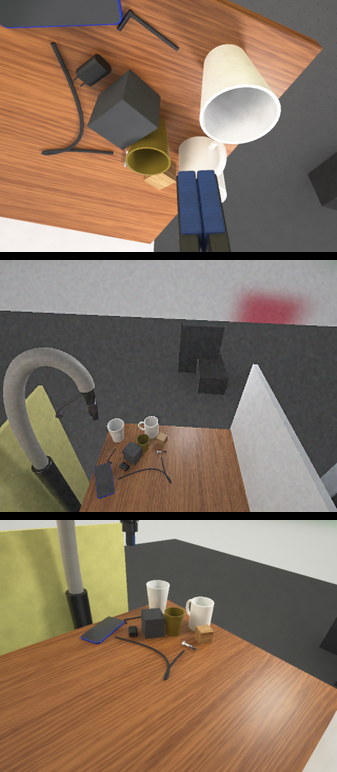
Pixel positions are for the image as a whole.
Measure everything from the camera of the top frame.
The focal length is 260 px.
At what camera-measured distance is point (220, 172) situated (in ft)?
1.286

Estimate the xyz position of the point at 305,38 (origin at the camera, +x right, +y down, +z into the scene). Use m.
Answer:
(0.184, -0.118, 0.344)

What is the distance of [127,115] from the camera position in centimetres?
33.5

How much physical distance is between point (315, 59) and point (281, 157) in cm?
81.3

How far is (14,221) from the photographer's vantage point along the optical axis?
0.708 m

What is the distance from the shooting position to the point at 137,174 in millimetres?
548

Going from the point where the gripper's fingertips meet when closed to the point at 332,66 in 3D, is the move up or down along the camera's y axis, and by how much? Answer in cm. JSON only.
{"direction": "up", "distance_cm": 34.9}

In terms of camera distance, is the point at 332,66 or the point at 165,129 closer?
the point at 165,129

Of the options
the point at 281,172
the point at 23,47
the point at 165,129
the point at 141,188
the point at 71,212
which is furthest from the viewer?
the point at 281,172

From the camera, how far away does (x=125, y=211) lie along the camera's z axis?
0.665 meters

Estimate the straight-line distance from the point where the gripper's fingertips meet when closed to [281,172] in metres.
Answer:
2.122

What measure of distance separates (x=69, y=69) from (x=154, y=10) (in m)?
0.153

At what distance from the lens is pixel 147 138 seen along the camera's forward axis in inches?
14.92

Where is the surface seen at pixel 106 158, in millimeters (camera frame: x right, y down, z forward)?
(-125, 65, 514)

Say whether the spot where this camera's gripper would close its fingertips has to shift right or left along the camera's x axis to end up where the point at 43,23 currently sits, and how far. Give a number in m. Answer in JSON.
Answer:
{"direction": "left", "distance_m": 0.169}

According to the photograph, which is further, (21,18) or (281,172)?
(281,172)

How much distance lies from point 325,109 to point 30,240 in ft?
5.444

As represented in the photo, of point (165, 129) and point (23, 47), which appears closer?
point (23, 47)

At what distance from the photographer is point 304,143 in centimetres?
179.7

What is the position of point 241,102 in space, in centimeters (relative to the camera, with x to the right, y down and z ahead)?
(9.7, -3.1, 34.1)

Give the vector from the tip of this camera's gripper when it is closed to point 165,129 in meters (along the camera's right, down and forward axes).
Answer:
(-0.019, -0.024, 0.287)

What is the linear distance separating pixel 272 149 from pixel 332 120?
424 mm

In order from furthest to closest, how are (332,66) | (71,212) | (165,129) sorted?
(332,66), (71,212), (165,129)

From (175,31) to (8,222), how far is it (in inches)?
27.54

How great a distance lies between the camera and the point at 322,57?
1.338 metres

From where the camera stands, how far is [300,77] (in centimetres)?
142.7

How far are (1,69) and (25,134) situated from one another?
13.9 centimetres
